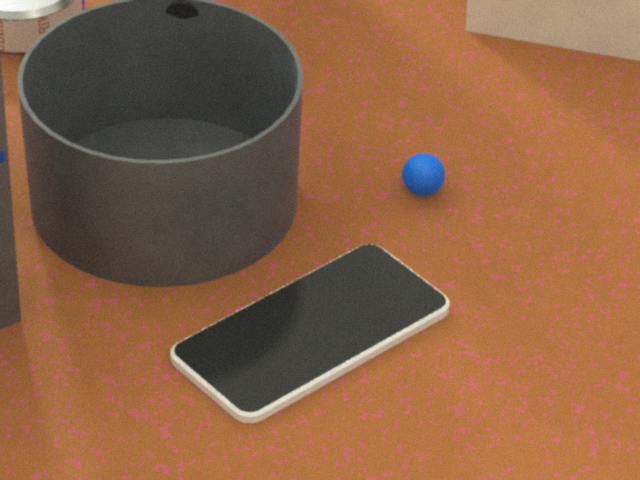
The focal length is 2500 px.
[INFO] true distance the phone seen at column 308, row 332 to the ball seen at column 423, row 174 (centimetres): 15
